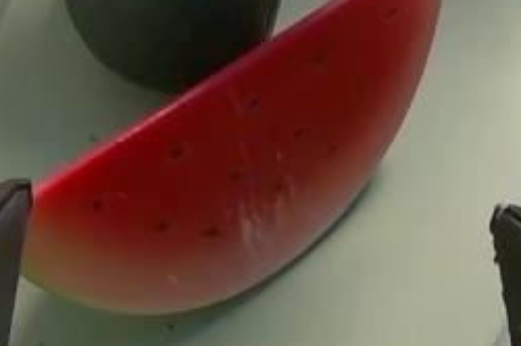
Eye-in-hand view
(1) If the camera were level and pointing due north, would the red watermelon wedge be toward the west or east?
Solution: west
(2) To find the red watermelon wedge in a copy of this photo rotated 180 degrees, should you look on the left or right?
Solution: right
